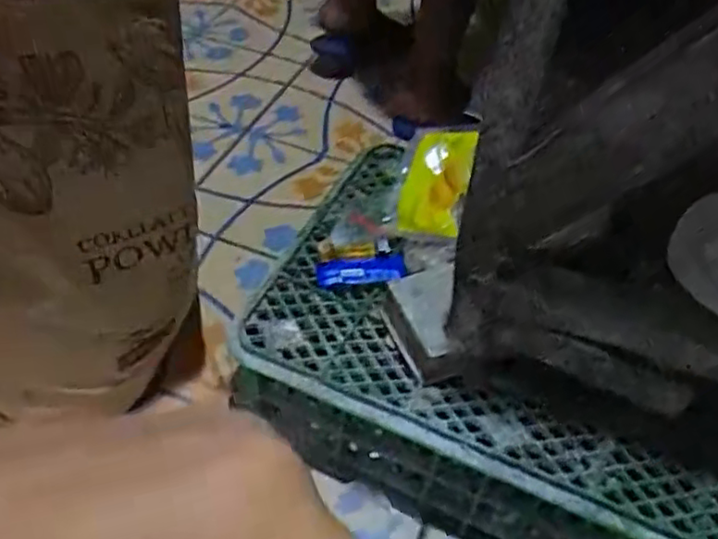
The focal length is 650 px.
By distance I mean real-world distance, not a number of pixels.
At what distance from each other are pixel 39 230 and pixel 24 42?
176mm

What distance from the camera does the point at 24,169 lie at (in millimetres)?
507

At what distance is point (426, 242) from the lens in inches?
29.34

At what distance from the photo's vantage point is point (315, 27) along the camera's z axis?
128.4 centimetres

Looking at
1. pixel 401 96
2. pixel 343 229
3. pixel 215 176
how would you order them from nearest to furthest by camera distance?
1. pixel 343 229
2. pixel 215 176
3. pixel 401 96

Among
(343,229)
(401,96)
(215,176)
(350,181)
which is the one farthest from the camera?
(401,96)

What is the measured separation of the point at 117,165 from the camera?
0.542 meters

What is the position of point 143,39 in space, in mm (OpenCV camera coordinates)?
(-161, -173, 489)

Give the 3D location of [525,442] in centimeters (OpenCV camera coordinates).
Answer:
(15.9, 16.5, 62.3)

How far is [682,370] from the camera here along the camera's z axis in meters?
0.575

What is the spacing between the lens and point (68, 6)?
43.5cm

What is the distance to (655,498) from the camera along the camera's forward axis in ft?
1.954

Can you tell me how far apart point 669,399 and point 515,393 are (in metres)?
0.135

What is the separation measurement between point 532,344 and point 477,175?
18.6 cm

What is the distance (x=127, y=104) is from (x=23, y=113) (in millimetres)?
75

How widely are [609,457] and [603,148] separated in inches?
12.01

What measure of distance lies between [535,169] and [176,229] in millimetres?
345

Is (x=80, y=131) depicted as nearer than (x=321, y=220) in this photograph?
Yes

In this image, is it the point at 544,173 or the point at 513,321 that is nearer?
the point at 544,173

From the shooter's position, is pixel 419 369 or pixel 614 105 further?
pixel 419 369

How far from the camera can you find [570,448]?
0.622 m

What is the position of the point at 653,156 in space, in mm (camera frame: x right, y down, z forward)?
(226, -86, 500)

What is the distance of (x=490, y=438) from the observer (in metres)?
0.624
